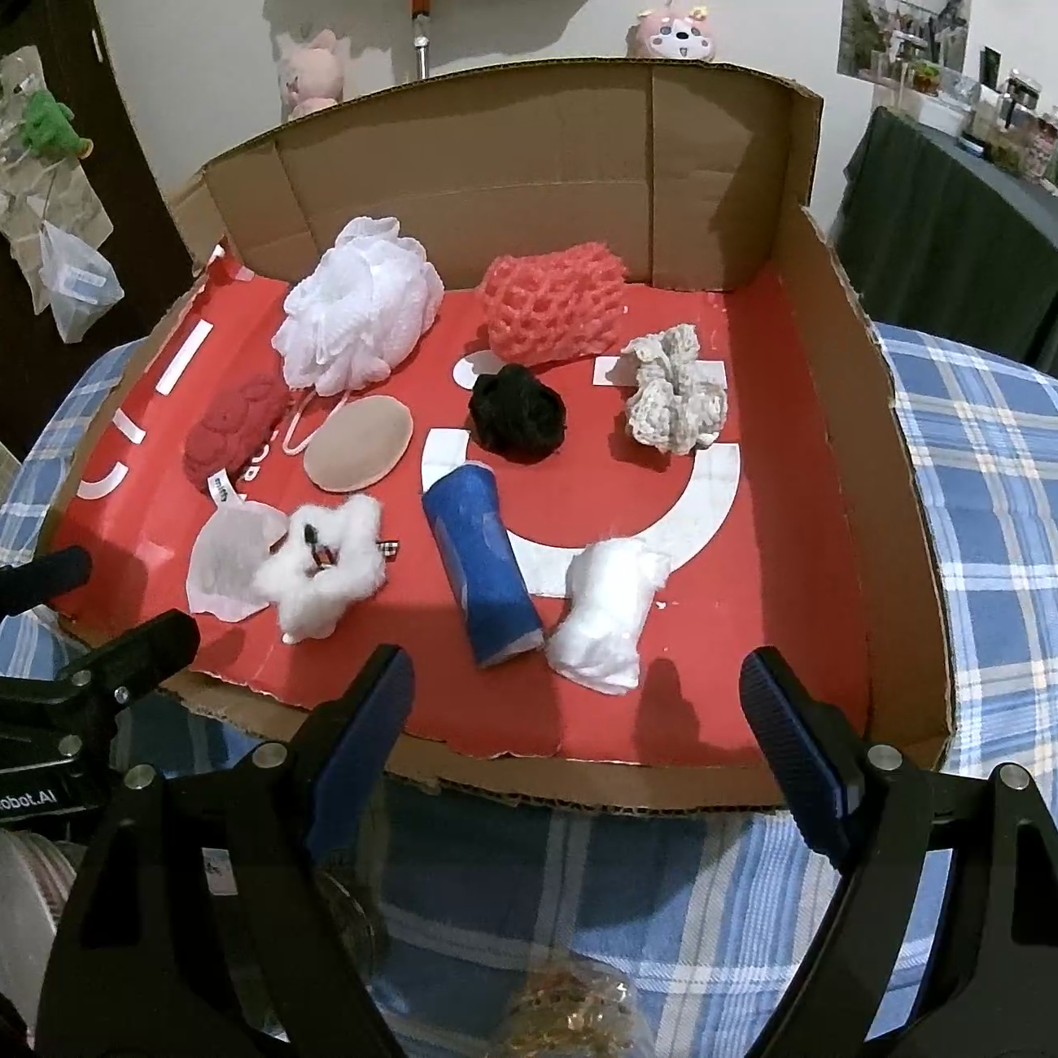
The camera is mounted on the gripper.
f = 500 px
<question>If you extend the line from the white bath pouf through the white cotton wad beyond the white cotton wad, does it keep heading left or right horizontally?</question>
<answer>Right.</answer>
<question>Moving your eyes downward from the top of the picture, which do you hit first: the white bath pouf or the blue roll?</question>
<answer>The white bath pouf.</answer>
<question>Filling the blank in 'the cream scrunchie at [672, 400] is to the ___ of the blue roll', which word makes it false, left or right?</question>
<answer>Left.</answer>
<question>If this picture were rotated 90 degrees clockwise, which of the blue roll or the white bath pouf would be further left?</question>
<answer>The blue roll.</answer>
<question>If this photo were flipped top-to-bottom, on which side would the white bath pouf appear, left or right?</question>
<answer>Left.</answer>
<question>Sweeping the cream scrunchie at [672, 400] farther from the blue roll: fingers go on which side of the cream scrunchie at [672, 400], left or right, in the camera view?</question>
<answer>Left.</answer>
